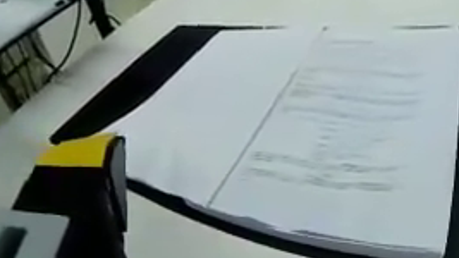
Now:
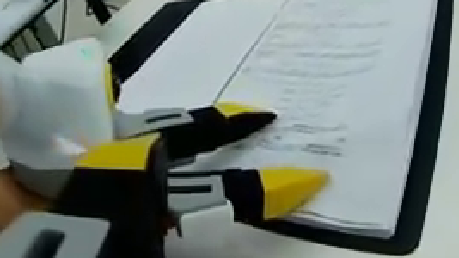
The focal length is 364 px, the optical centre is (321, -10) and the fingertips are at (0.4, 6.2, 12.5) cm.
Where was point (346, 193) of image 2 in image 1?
[396, 224]
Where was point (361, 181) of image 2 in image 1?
[410, 214]
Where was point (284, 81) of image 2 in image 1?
[324, 121]
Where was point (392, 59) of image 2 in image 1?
[428, 109]
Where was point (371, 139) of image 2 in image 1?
[416, 179]
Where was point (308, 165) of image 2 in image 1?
[359, 201]
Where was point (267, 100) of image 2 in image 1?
[309, 138]
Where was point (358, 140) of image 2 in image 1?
[404, 179]
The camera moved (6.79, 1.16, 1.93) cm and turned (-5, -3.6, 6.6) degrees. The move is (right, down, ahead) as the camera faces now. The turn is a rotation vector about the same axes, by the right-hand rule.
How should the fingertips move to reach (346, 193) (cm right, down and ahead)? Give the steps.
Match in image 1: (396, 224)
Lens distortion: too large to triangulate
Estimated depth ≈ 19.4 cm
Right of the camera ≈ 1.5 cm
Down from the camera ≈ 12.2 cm
Offset = (right, down, depth) − fingertips = (1.5, 12.2, 19.4) − (0.4, 6.2, 12.5) = (1.1, 6.0, 6.9) cm
Between the fingers? no
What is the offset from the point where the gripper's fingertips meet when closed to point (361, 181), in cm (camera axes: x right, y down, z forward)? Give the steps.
Match in image 1: (410, 214)
Lens distortion: too large to triangulate
Estimated depth ≈ 19.8 cm
Right of the camera ≈ 2.4 cm
Down from the camera ≈ 11.6 cm
Offset = (right, down, depth) − fingertips = (2.4, 11.6, 19.8) − (0.4, 6.2, 12.5) = (2.0, 5.4, 7.3) cm
Between the fingers? no
